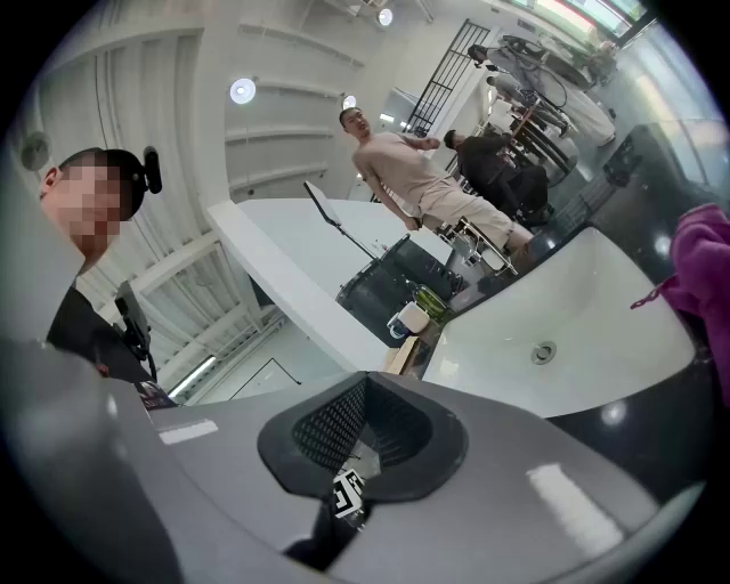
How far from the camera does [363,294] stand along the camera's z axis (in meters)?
1.457

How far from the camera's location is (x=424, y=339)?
0.531 metres

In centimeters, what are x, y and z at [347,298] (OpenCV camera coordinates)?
(-17.5, 7.6, 148.6)

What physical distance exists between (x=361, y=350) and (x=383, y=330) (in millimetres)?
466

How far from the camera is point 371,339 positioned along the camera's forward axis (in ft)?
3.529

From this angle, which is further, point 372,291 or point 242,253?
point 372,291

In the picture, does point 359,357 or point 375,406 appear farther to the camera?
point 359,357

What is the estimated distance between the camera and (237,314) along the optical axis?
280.6cm

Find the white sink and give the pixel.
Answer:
(593, 286)

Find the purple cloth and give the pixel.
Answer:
(698,275)

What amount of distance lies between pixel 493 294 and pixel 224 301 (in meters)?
3.495

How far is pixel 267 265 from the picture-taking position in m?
1.063

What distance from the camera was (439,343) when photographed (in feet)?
1.480

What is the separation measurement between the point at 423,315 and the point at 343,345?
57.2 centimetres

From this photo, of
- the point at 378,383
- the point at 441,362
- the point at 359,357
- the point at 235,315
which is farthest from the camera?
the point at 235,315

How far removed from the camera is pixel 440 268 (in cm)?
211.8

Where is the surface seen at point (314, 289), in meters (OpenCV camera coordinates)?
(-0.350, -0.002, 1.106)

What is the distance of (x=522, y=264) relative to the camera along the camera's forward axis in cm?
31.9

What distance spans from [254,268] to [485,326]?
48.96 inches
